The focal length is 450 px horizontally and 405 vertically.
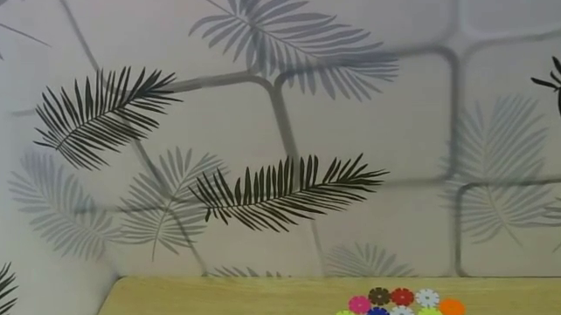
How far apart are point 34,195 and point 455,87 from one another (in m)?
0.574

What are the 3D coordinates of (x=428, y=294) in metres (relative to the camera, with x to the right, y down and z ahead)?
(0.213, 0.219, 0.645)

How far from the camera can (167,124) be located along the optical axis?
1.842ft

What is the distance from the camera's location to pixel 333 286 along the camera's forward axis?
0.690m

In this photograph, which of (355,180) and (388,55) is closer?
(388,55)

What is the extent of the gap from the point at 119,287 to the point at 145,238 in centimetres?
14.0

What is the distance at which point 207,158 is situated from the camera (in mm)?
592

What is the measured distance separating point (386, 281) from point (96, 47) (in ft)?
1.751

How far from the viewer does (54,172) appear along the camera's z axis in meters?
0.643

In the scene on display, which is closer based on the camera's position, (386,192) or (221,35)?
(221,35)

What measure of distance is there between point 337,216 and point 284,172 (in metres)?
0.108

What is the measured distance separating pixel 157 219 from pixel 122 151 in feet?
0.465

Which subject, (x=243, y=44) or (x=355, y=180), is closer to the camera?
(x=243, y=44)

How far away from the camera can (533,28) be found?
43.7 cm

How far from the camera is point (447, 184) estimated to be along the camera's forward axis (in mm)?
573

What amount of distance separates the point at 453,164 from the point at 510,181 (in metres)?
0.071

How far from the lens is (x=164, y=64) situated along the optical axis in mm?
503

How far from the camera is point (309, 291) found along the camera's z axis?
68.9cm

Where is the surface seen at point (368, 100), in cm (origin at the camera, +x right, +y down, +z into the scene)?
(9.7, -6.9, 50.6)

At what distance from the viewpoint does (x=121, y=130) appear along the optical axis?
1.883ft

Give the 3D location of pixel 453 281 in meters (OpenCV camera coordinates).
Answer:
(0.254, 0.203, 0.660)
